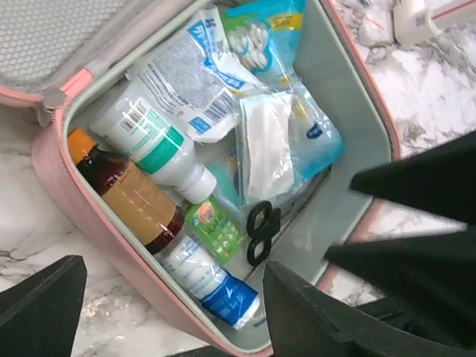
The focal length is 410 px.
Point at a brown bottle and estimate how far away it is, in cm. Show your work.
Location: (146, 210)
Edges: (75, 129), (173, 239)
Size in the image = sqrt((173 - 75)**2 + (239 - 129)**2) = 147 px
Real size ~ 9.9 cm
Distance from the camera = focal length * real size / size in the image = 410 * 9.9 / 147 = 27.6 cm
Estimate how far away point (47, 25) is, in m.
0.25
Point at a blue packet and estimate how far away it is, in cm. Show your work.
Location: (262, 29)
Edges: (261, 0), (285, 82)
Size in the image = sqrt((285 - 261)**2 + (82 - 0)**2) = 85 px
Real size ~ 6.9 cm
Distance from the camera = focal length * real size / size in the image = 410 * 6.9 / 85 = 33.3 cm
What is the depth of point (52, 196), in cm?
28.3
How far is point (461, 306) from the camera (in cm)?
18.3
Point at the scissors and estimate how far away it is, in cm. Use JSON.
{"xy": [264, 220], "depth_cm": 36.4}
